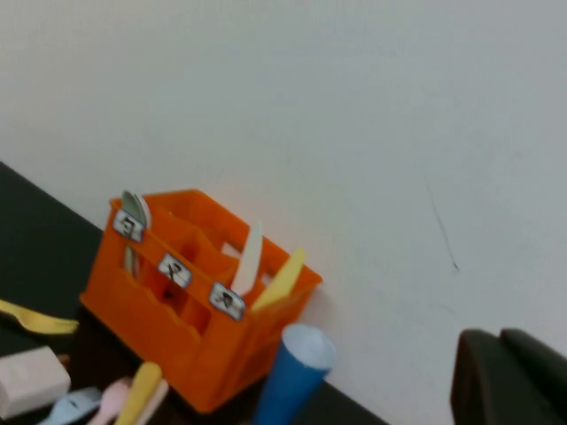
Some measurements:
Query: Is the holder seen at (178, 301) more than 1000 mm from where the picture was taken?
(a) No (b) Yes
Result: a
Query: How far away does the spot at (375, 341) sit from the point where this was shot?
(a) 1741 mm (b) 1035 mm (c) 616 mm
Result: c
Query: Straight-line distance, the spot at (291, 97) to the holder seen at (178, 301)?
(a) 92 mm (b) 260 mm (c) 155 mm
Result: b
